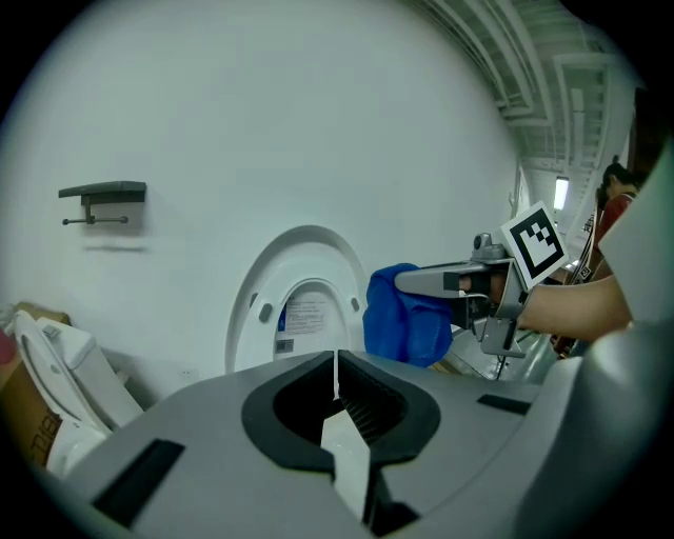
1. What's the z-distance of the point at (279,268) from the camera? Answer in a sentence.
Relative to the camera, the point at (279,268) sits at a depth of 14.6 inches.
2. What's the camera depth reading for the cloth at (405,313)? Answer in a sentence.
From the viewpoint of this photo, the cloth at (405,313) is 7.2 inches away.
3. Does the lid at (306,299) or the point at (437,254) sit farther from the camera? Answer in a sentence.
Given the lid at (306,299) and the point at (437,254), the farther one from the lens is the point at (437,254).
